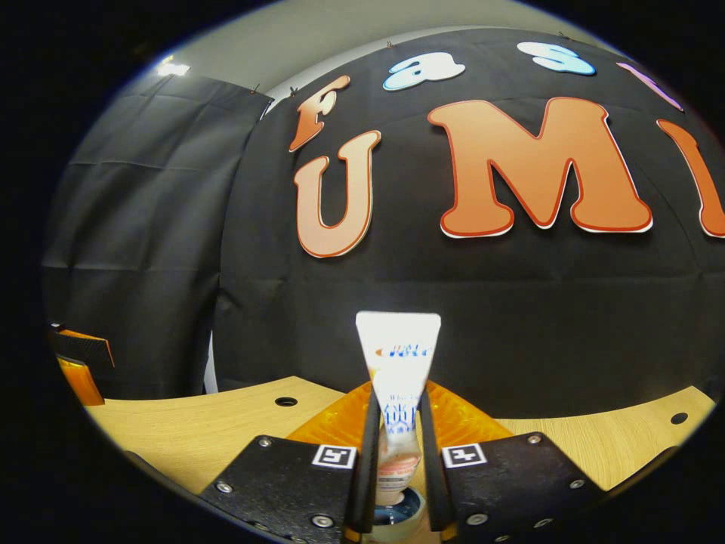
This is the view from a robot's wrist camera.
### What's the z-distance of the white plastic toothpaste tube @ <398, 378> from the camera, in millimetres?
Roughly 103 millimetres from the viewpoint.

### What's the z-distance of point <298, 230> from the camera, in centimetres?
That's 61.6 centimetres.

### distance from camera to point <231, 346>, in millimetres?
707 millimetres.

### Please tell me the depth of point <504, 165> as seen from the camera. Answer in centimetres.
Around 29.7 centimetres.

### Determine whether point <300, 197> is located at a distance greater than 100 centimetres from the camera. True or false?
false

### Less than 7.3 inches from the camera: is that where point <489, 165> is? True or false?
false

